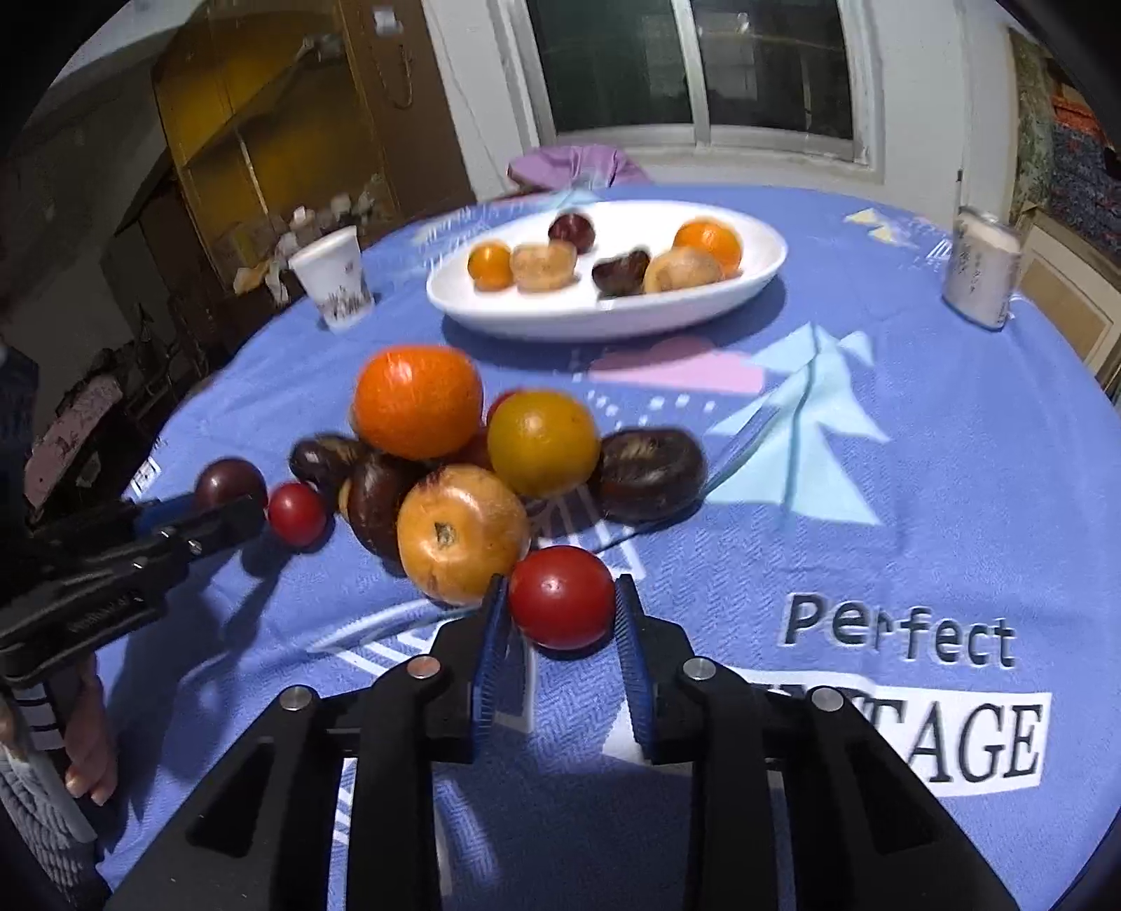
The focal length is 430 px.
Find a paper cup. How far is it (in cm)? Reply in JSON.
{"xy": [328, 267], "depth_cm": 31.2}
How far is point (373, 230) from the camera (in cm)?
104.2
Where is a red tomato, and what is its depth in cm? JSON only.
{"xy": [562, 593], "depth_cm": 11.2}
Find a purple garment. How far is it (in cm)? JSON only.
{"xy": [558, 165], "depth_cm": 94.8}
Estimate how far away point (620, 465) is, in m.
0.148
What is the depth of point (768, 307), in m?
0.243
